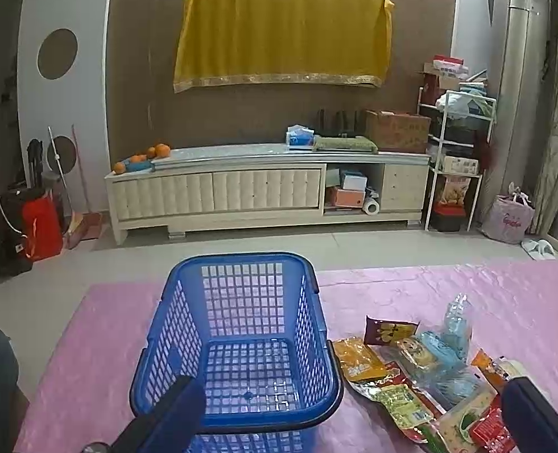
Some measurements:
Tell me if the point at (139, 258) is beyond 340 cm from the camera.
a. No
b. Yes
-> a
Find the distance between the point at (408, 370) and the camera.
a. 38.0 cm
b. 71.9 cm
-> a
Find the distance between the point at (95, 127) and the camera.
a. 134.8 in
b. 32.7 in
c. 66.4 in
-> c
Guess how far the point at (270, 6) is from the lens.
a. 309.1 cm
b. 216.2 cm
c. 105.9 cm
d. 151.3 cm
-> d
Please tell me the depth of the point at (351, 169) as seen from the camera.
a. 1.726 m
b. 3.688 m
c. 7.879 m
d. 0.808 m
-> a
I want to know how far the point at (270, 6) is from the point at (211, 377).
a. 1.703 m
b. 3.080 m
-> a
